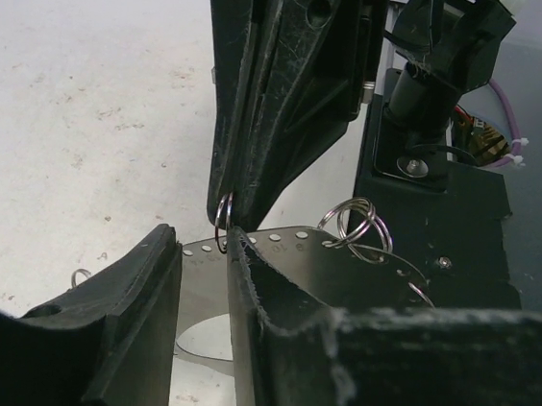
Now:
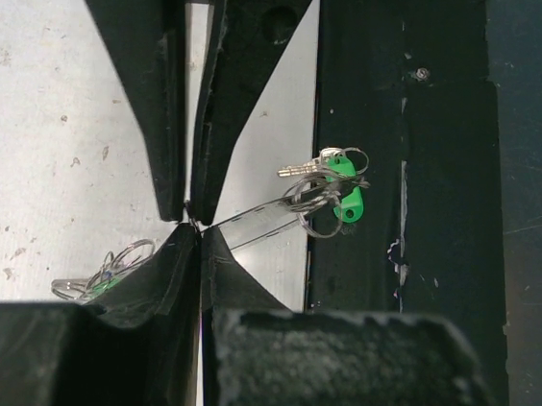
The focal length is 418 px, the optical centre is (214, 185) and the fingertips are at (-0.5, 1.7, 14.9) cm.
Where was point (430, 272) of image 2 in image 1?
out of view
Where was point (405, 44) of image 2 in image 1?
[428, 236]
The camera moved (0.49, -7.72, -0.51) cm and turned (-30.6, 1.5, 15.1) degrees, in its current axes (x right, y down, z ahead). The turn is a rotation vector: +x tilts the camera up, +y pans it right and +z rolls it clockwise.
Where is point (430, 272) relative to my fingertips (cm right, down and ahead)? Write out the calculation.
Same point in image 1: out of view, so can't triangulate
Depth ≈ 29.0 cm
Right of the camera = (x - centre x) · depth / focal length = (430 - 214) · 29.0 / 418 = 15.0 cm
Down from the camera = (y - centre y) · depth / focal length = (272 - 185) · 29.0 / 418 = 6.0 cm
Offset = (right, down, depth) - fingertips = (15.0, 6.0, 29.0) - (-0.5, 1.7, 14.9) = (15.5, 4.3, 14.1) cm
If I closed now, would that point be between the fingertips? no
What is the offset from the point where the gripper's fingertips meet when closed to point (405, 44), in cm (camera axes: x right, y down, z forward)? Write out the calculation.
Same point in image 1: (428, 236)
Lens distortion: small
With the camera's turn undone = (428, 236) rotated by (30.6, -1.5, -15.1) degrees = (414, -61)
Shift in y = -61 - 44 = -105 px
Pixels from centre = -61 - 185 = -246 px
Depth = (focal length · move down - pixels from centre · move ahead) / shift = (418 · (-7.72) - (-246) · (-0.51)) / (-105) = (-3226.96 - 125.46) / (-105) = -3352.42 / (-105) = 31.9 cm
Right of the camera = (x - centre x) · depth / focal length = (405 - 214) · 31.9 / 418 = 14.6 cm
Down from the camera = (y - centre y) · depth / focal length = (44 - 185) · 31.9 / 418 = -10.8 cm
Offset = (right, down, depth) - fingertips = (14.6, -10.8, 31.9) - (-0.5, 1.7, 14.9) = (15.1, -12.5, 17.0) cm
If I closed now, would that point be between the fingertips? no
